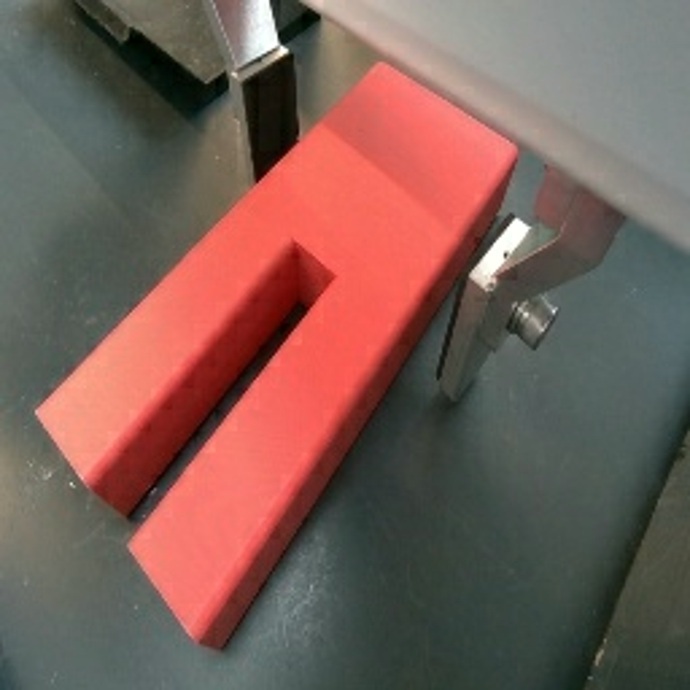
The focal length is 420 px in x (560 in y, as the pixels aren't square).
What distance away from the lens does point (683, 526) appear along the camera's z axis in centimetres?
10.7

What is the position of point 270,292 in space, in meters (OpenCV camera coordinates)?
(-0.021, -0.012, 0.130)

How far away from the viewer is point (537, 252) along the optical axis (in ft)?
0.310

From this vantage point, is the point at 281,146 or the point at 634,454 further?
the point at 281,146

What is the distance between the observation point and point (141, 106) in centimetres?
19.3

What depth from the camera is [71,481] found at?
0.124 meters

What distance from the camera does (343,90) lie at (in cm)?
19.8

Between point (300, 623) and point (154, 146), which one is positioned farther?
point (154, 146)

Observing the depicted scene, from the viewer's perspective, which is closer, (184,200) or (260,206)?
(260,206)

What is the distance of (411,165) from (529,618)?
10.9 cm

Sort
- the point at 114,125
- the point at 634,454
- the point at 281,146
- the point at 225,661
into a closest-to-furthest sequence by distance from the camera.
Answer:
the point at 225,661, the point at 634,454, the point at 281,146, the point at 114,125

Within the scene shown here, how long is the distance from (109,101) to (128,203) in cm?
5.4

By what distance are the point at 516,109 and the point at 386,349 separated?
0.060m

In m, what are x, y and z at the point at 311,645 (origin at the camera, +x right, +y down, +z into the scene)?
(-0.007, 0.058, 0.108)

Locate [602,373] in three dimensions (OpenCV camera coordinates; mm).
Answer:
(89, 7, 140)

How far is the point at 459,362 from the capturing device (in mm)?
126

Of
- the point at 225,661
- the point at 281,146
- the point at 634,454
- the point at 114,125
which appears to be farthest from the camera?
the point at 114,125

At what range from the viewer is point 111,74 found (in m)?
0.203

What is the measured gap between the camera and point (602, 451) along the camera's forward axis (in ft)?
0.424

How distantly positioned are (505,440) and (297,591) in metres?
0.071

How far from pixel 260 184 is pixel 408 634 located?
0.111 meters

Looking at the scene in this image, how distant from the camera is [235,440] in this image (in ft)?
0.343

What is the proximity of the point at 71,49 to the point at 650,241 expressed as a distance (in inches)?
10.76
